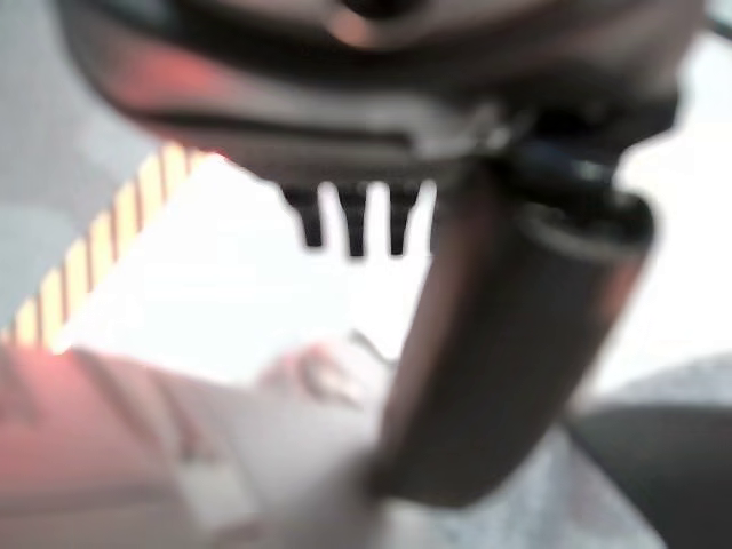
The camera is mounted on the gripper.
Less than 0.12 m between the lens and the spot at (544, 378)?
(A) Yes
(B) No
(A) Yes
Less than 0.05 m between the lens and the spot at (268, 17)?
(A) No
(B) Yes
(B) Yes
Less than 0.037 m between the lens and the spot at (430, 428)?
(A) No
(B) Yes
(A) No
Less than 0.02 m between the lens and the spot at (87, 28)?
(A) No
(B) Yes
(A) No
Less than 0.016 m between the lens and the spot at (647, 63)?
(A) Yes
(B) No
(B) No
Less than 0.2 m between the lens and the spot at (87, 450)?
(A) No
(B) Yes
(B) Yes
